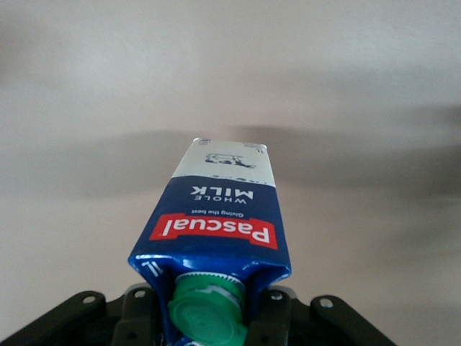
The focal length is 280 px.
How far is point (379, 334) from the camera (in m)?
0.092
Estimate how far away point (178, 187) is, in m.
0.158
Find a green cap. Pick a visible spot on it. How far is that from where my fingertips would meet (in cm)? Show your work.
Where the fingertips would meet: at (215, 281), depth ≈ 16.4 cm
Green cap: at (205, 305), depth ≈ 10.6 cm
Ahead = object depth − fingertip depth = 10.6 − 16.4 = -5.8 cm
Right of the fingertips ≈ 0.0 cm
Down from the fingertips ≈ -1.3 cm
Straight-line distance = √(ahead² + right² + down²) = √((-5.8)² + 0.0² + (-1.3)²) = 5.9 cm
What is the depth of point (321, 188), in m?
0.430
